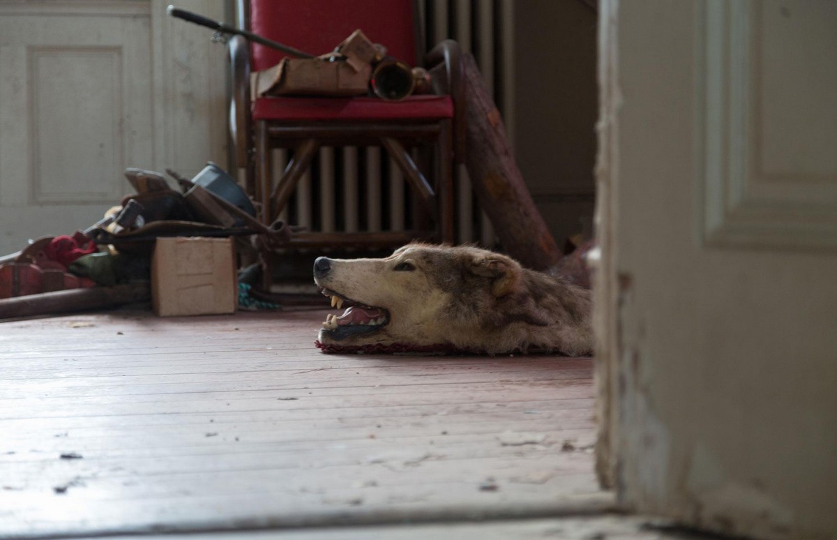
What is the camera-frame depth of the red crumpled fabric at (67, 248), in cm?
364.1
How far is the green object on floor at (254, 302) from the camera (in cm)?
370.9
